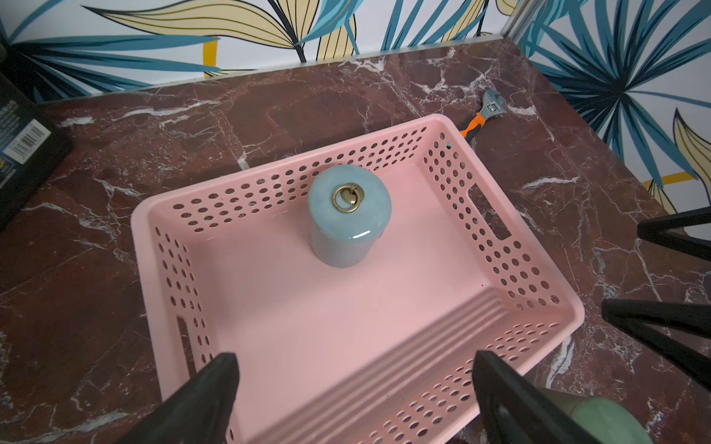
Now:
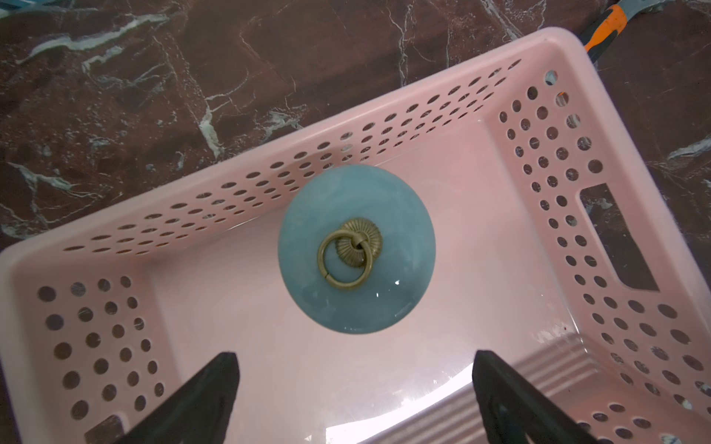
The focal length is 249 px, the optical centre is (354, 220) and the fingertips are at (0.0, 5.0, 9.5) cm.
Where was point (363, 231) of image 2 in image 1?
[354, 187]
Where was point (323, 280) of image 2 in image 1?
[335, 208]
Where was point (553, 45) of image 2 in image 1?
[439, 121]
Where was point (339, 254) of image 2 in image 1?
[342, 197]
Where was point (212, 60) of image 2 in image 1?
[248, 126]
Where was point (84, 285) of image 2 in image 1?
[169, 237]
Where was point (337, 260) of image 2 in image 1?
[342, 200]
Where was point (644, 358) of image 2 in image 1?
[520, 283]
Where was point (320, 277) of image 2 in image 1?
[333, 207]
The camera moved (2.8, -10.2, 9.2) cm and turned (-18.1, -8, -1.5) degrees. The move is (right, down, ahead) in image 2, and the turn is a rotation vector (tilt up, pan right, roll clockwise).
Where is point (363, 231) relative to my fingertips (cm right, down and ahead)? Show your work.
Same point in image 1: (354, 187)
Lens distortion: small
Without the rotation = (354, 187) rotated by (18.1, 8, 1.5) degrees = (393, 100)
Disparity in y = 100 - 231 = -131 px
Pixels from centre = 100 - 220 = -120 px
Depth = (focal length * move down - pixels from centre * move ahead) / disparity = (249 * (-10.2) - (-120) * 9.2) / (-131) = (-2539.8 - (-1104)) / (-131) = -1435.8 / (-131) = 11.0 cm
Right of the camera = (x - centre x) * depth / focal length = (363 - 354) * 11.0 / 249 = 0.4 cm
Down from the camera = (y - centre y) * depth / focal length = (231 - 220) * 11.0 / 249 = 0.5 cm
Offset = (right, down, depth) - fingertips = (0.4, 0.5, 11.0) - (0.0, 5.0, 9.5) = (0.4, -4.5, 1.5) cm
Between the fingers? no
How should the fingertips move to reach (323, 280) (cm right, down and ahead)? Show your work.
Same point in image 1: (335, 208)
Lens distortion: small
Without the rotation = (335, 208) rotated by (18.1, 8, 1.5) degrees = (371, 125)
Disparity in y = 125 - 280 = -155 px
Pixels from centre = 125 - 220 = -95 px
Depth = (focal length * move down - pixels from centre * move ahead) / disparity = (249 * (-10.2) - (-95) * 9.2) / (-155) = (-2539.8 - (-874)) / (-155) = -1665.8 / (-155) = 10.7 cm
Right of the camera: about -1.3 cm
Down from the camera: about 2.4 cm
Offset = (right, down, depth) - fingertips = (-1.3, 2.4, 10.7) - (0.0, 5.0, 9.5) = (-1.3, -2.6, 1.2) cm
Between the fingers? no
